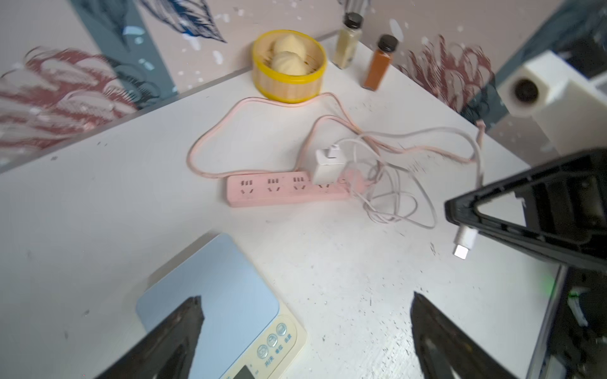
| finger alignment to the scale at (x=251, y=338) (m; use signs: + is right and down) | (-0.06, 0.17) |
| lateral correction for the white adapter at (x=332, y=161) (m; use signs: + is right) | 0.04 |
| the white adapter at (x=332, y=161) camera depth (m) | 0.31 |
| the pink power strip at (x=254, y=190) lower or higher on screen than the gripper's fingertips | higher |
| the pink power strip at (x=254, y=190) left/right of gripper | left |
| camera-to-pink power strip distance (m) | 0.34 |
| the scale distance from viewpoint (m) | 0.25 |
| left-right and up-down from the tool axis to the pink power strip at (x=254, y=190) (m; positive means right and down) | (-0.08, 0.07) |
